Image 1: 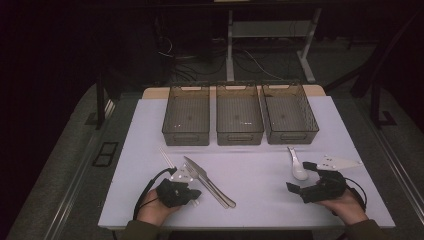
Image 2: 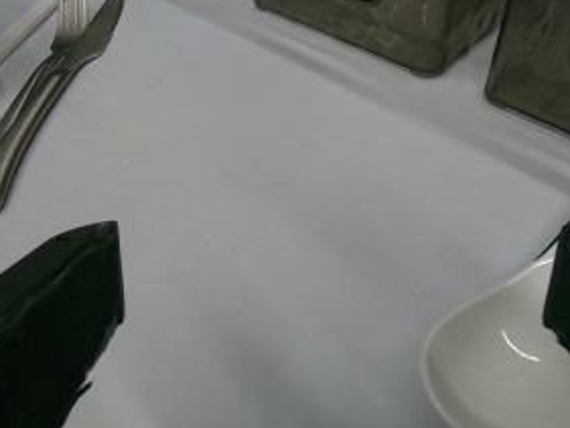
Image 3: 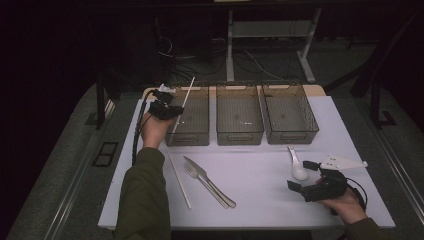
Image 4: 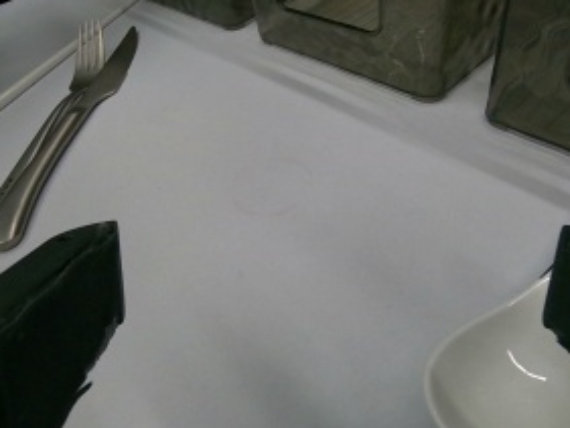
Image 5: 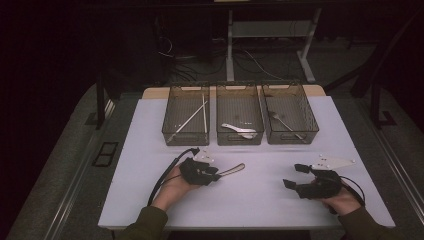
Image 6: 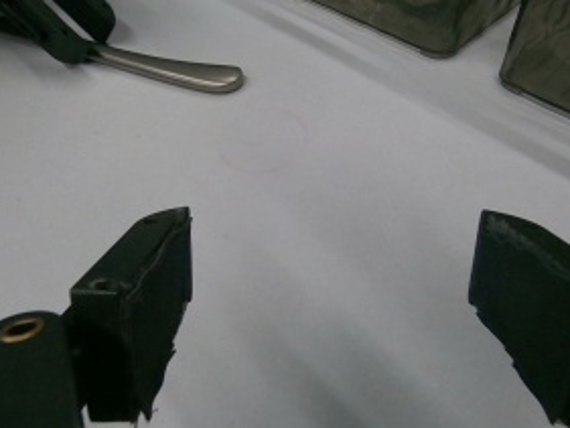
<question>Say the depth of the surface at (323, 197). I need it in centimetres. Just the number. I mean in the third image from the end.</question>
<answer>20.4</answer>
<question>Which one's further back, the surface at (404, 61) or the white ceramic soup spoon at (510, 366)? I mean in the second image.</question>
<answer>surface at (404, 61)</answer>
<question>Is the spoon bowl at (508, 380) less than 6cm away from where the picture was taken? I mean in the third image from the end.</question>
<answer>No.</answer>
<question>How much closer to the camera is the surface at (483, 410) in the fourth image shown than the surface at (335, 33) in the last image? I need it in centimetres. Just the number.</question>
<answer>10.4</answer>
